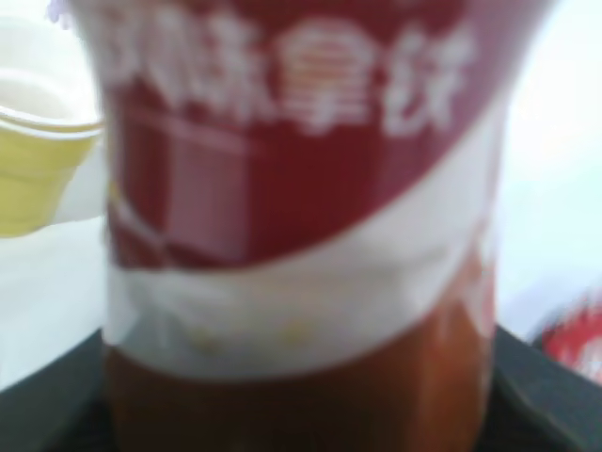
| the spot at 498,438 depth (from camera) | 2.6 inches |
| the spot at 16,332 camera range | 8.0 inches |
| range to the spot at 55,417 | 2.4 inches |
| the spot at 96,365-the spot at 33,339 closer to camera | the spot at 96,365 |
